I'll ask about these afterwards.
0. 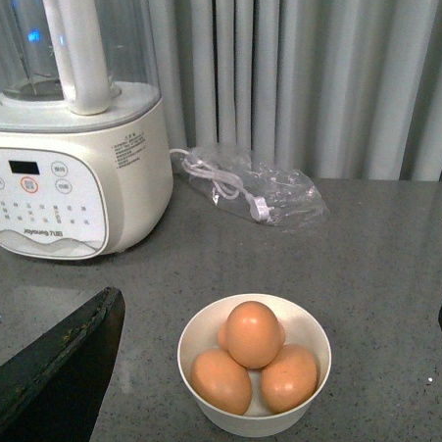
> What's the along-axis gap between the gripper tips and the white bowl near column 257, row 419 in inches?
3.0 inches
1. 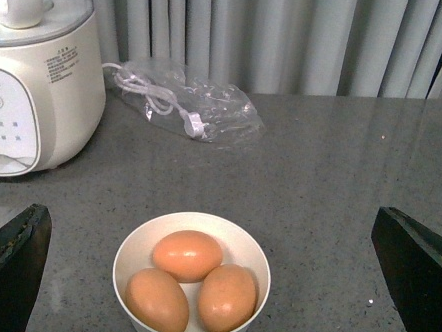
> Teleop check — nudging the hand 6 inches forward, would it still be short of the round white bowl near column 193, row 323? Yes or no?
no
